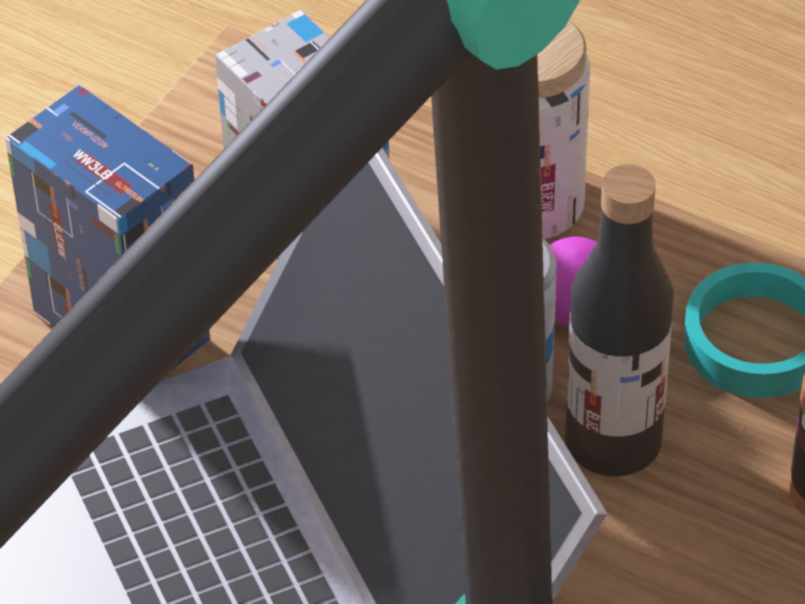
[INFO] closest between the point at (770, 104) and the point at (407, 518): the point at (407, 518)
[INFO] depth of the bottle at (619, 335): 1.75 meters
[INFO] the point at (299, 222) depth (from camera): 1.15 meters
